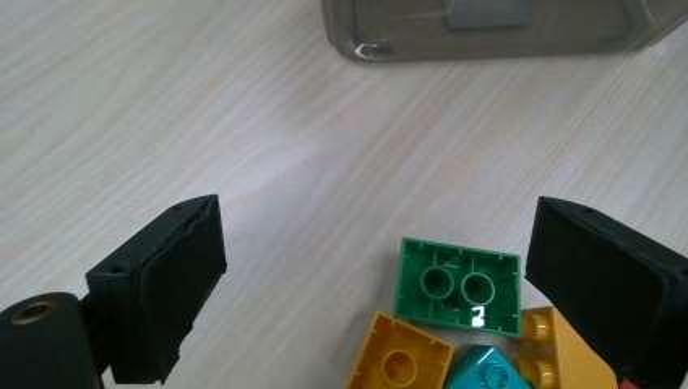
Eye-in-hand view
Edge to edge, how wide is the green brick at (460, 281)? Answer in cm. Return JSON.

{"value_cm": 3.1}

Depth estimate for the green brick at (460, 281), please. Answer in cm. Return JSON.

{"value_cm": 13.9}

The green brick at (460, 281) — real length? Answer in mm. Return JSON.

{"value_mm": 47}

